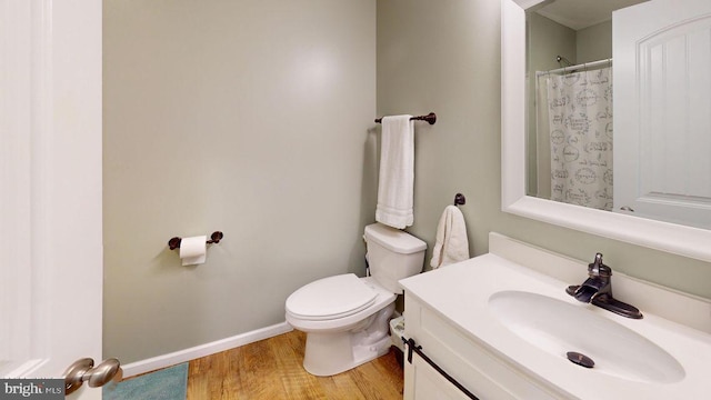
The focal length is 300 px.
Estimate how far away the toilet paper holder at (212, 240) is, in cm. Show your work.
Opposite edges: (167, 244), (223, 236)
Actual size ≈ 32.5 cm
Apparent size = √((223 - 167)² + (244 - 236)²) = 57 px
Distance from the camera = focal length · actual size / apparent size = 300 · 32.5 / 57 = 171.1 cm
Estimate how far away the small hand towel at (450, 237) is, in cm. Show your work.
Opposite edges: (452, 205), (439, 268)
Actual size ≈ 31.9 cm
Apparent size = √((452 - 439)² + (268 - 205)²) = 64 px
Distance from the camera = focal length · actual size / apparent size = 300 · 31.9 / 64 = 149.5 cm
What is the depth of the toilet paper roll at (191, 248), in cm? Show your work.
Opposite edges: (193, 236), (193, 265)
Actual size ≈ 16.0 cm
Apparent size = 265 - 236 = 29 px
Distance from the camera = focal length · actual size / apparent size = 300 · 16.0 / 29 = 165.5 cm
